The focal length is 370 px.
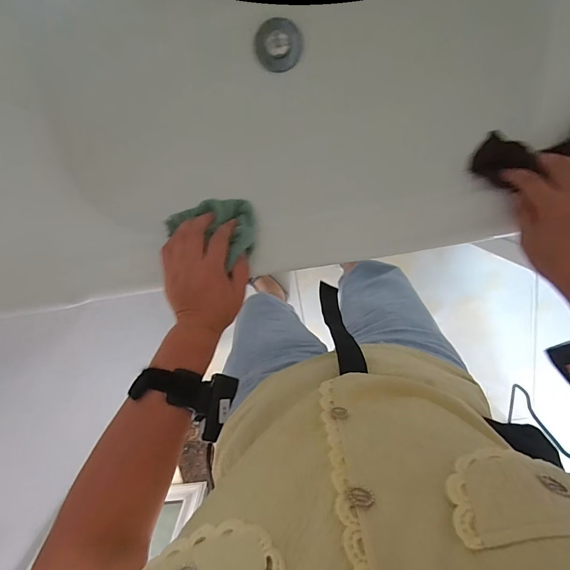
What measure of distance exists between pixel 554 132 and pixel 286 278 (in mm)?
965

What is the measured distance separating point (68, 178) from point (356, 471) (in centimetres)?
45.5

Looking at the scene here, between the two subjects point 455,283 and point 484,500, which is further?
point 455,283

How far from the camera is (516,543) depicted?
159 millimetres

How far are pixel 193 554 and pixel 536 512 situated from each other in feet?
0.556

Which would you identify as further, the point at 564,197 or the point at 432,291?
the point at 432,291

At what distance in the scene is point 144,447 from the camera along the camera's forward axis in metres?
0.323

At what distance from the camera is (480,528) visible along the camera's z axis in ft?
0.548

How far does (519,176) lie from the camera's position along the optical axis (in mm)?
373

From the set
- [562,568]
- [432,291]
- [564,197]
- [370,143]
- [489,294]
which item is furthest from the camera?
[432,291]

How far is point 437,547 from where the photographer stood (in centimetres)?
16.9

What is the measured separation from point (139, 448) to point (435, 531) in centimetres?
24.8

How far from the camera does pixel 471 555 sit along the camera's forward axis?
162 mm

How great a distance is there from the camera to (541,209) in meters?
0.358

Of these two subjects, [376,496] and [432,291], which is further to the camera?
[432,291]

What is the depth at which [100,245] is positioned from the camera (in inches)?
19.03

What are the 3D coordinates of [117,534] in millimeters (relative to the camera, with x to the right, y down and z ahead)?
(-128, 191, 282)

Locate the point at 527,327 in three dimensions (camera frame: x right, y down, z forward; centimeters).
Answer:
(72.2, 12.6, 109.8)

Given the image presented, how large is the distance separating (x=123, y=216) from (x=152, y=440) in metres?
0.302

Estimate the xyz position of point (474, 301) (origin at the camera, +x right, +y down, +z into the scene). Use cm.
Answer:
(64.1, 5.5, 125.3)

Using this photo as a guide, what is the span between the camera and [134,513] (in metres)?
0.297

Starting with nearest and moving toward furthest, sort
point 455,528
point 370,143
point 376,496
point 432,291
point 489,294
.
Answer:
point 455,528
point 376,496
point 370,143
point 489,294
point 432,291

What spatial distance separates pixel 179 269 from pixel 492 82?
1.367 feet
